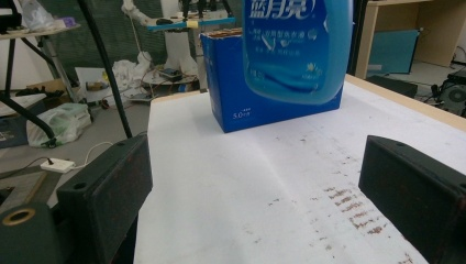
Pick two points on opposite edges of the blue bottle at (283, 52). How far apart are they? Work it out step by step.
Real size ≈ 7.5 cm
Edges: (244, 52), (348, 52)
Size in pixels = 348 - 244 = 104 px
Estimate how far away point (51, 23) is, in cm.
204.9
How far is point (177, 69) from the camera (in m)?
2.88
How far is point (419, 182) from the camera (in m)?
0.07
